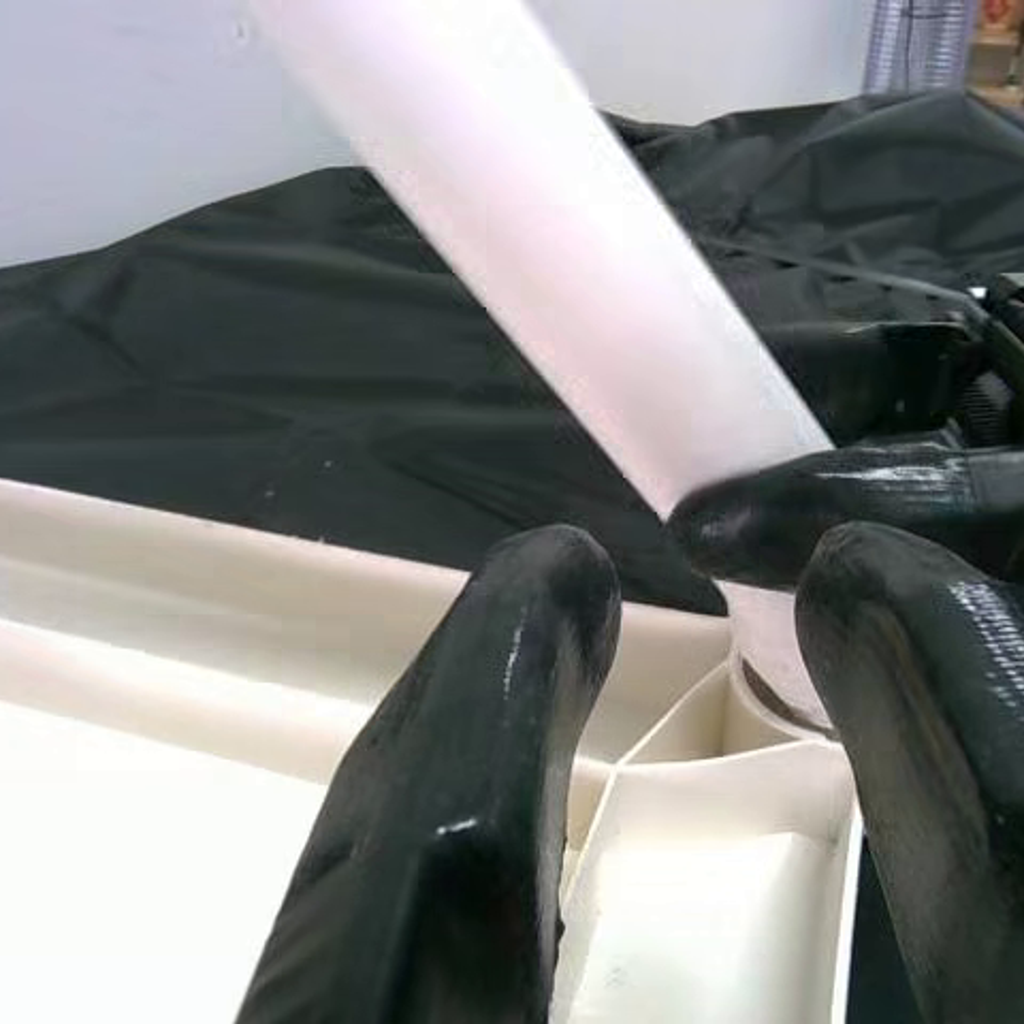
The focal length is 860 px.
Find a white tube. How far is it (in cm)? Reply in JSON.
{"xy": [638, 378], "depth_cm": 16.3}
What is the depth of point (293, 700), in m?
0.22
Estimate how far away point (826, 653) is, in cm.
8.9
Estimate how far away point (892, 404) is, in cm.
20.3
